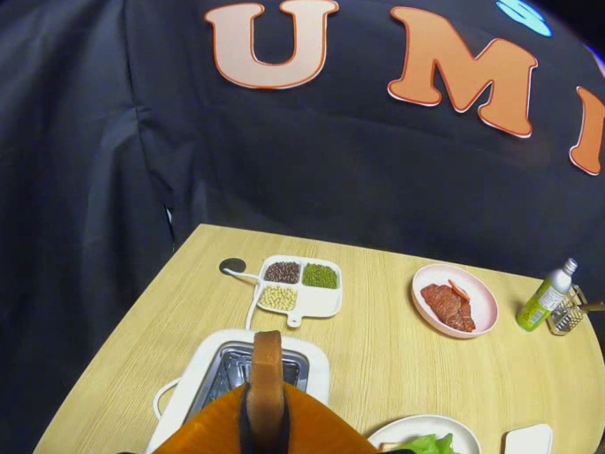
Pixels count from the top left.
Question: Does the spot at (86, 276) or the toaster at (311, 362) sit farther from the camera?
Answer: spot at (86, 276)

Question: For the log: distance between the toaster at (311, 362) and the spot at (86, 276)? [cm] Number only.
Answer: 76.0

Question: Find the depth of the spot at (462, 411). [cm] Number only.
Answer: 30.3

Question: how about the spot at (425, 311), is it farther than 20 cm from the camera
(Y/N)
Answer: Y

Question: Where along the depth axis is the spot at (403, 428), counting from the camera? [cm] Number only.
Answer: 27.0

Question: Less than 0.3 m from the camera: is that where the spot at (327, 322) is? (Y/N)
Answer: N

